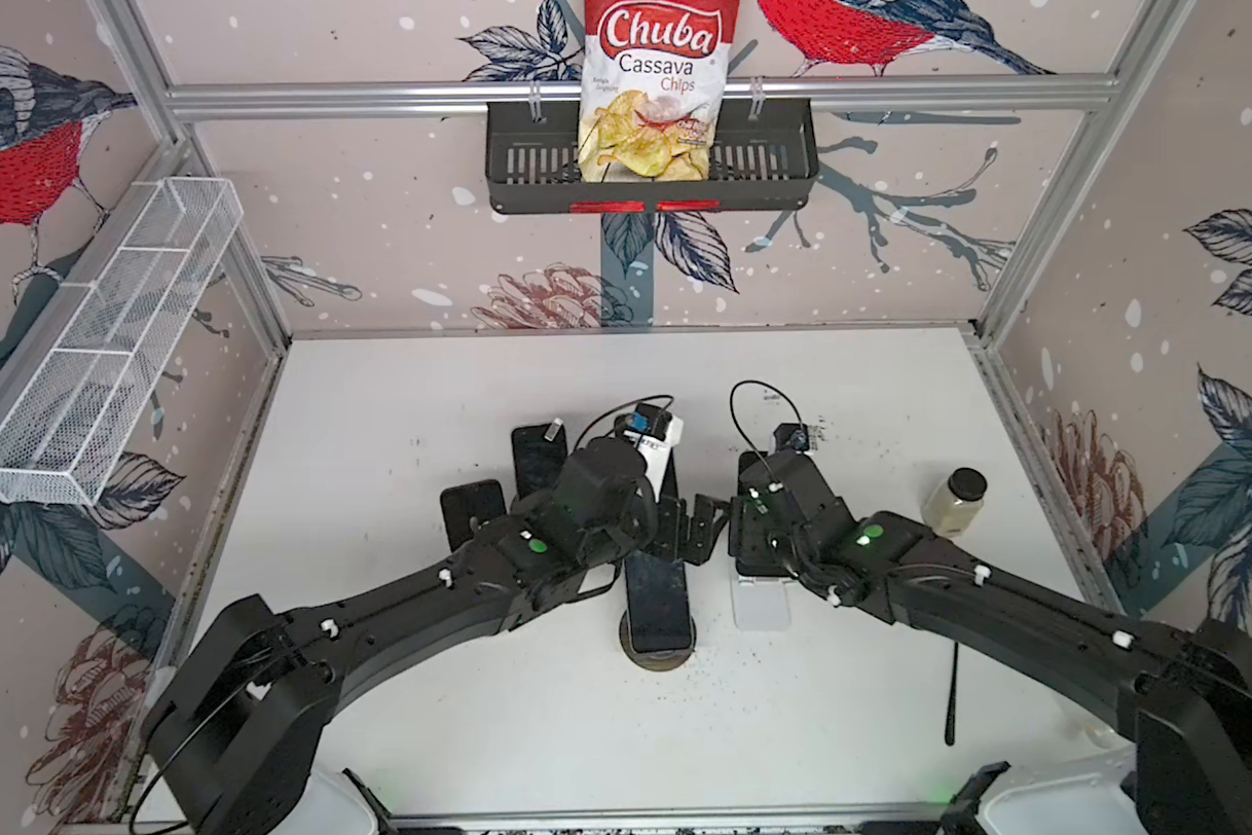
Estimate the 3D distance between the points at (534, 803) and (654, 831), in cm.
13.0
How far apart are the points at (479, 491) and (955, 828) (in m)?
0.56
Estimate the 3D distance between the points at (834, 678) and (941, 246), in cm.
68.5
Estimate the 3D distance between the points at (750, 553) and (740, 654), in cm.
18.1
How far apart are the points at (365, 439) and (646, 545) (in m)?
0.55
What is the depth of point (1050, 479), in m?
1.10
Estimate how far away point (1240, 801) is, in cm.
41.6
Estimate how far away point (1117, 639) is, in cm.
46.5
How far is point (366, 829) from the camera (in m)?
0.62
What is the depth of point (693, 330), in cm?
126.8
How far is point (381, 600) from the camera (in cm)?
51.4
